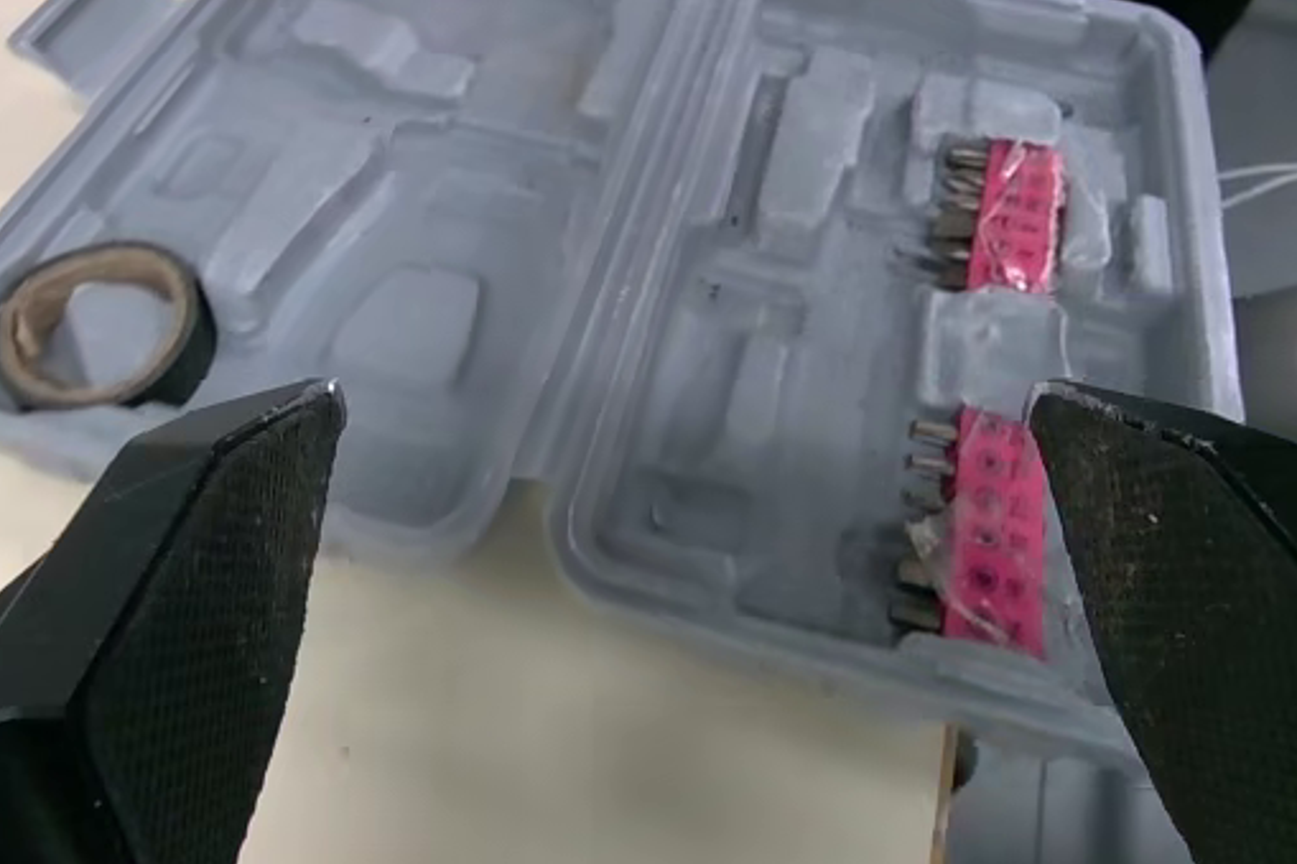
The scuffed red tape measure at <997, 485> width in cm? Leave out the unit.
1.7
